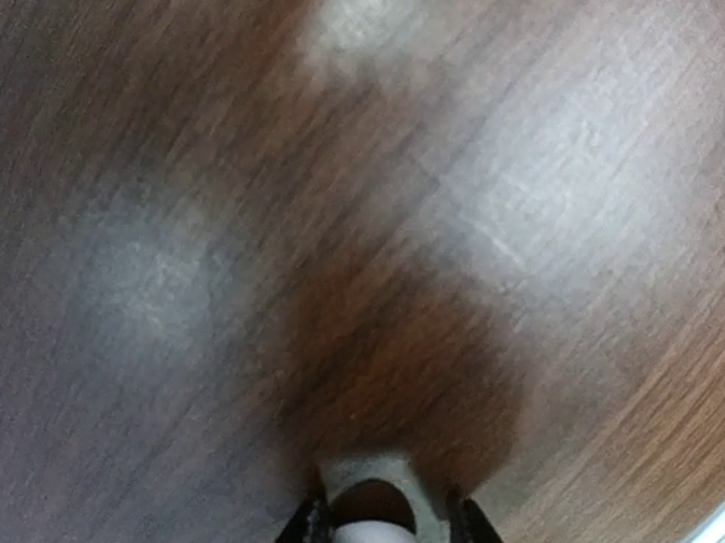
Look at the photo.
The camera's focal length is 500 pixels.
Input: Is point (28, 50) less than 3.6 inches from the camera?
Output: Yes.
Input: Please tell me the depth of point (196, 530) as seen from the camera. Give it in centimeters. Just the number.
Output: 10
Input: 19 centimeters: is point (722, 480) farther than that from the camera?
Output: No.
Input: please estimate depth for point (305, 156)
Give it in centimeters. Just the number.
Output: 7
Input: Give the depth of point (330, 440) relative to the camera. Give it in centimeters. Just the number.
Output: 9
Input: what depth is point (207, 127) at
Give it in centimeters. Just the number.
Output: 7
